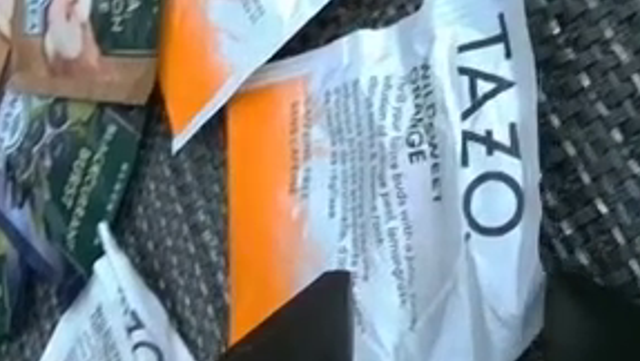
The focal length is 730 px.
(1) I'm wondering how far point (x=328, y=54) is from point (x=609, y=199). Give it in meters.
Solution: 0.063 m
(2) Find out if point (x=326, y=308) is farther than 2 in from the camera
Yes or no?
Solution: Yes
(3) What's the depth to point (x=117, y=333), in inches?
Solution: 7.5 in
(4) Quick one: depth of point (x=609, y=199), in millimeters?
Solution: 106 mm
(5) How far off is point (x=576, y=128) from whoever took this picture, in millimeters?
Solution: 110 mm
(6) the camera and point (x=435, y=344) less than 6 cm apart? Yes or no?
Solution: No
